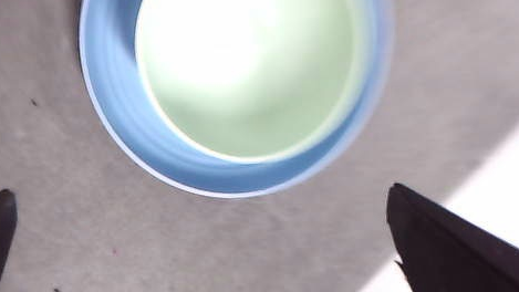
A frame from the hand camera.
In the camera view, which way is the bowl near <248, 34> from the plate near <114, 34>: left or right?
Right.
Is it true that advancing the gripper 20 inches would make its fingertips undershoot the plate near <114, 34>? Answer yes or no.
No.
